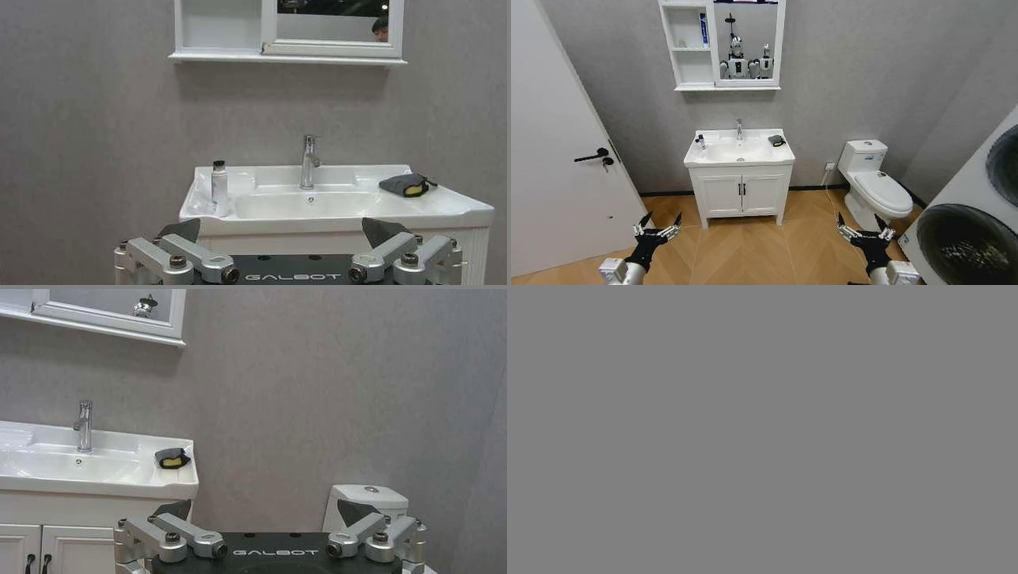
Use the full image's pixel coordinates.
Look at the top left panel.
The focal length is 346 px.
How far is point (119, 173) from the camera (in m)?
1.228
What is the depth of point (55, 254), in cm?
124.5
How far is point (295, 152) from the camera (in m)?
1.276
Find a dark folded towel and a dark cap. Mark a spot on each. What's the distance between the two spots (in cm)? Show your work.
Dark folded towel: pixel (403, 185), depth: about 111.5 cm
Dark cap: pixel (219, 164), depth: about 89.8 cm
Gap in the image plane: about 57.4 cm
Depth gap = 111.5 - 89.8 = 21.7 cm
Straight-line distance = sqrt(gap in the image plane^2 + depth gap^2) = sqrt(57.4^2 + 21.7^2) = 61.4 cm
